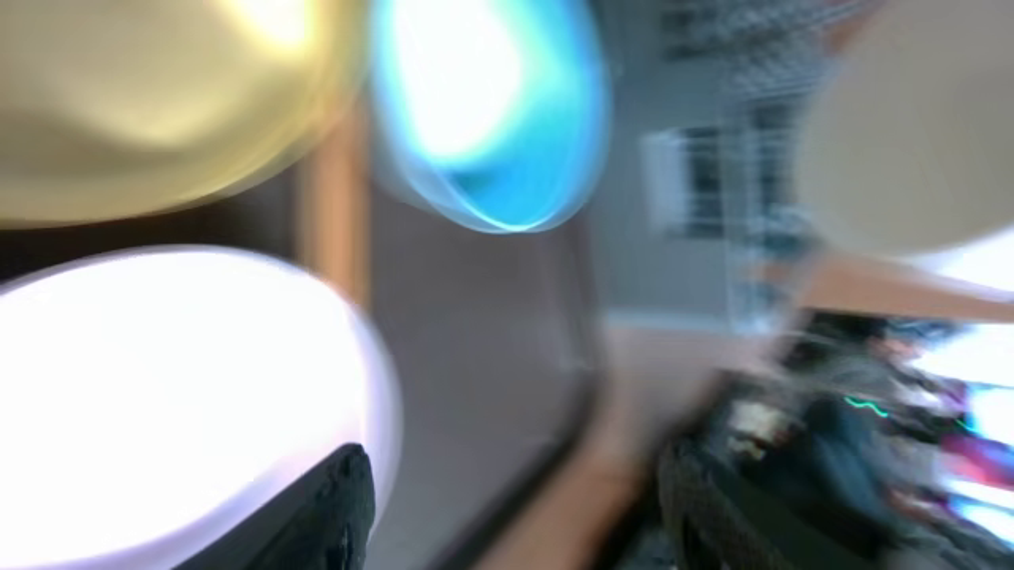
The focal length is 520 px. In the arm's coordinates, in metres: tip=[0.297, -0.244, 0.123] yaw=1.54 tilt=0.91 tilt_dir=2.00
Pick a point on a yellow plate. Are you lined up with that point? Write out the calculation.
Yellow plate: pixel (170, 95)
Spot straight below the gripper: (233, 358)
Gap right in the picture ≈ -0.016 m
Gap up in the picture ≈ 0.086 m
Picture right, in the arm's axes = (cos(yaw), sin(yaw)) = (cos(1.54), sin(1.54)) = (0.031, 1.000)
Picture up, in the arm's axes = (-sin(yaw), cos(yaw)) = (-1.000, 0.031)
Move = gap right · picture right + gap up · picture up = -0.016 · (0.031, 1.000) + 0.086 · (-1.000, 0.031) = (-0.086, -0.013) m
Target = tip + move = (0.297, -0.244) + (-0.086, -0.013) = (0.211, -0.257) m
Length of the move = √((-0.086)² + (-0.013)²) = 0.087 m
Lined up (within 0.02 m)? 0.087 ≥ 0.02, so no
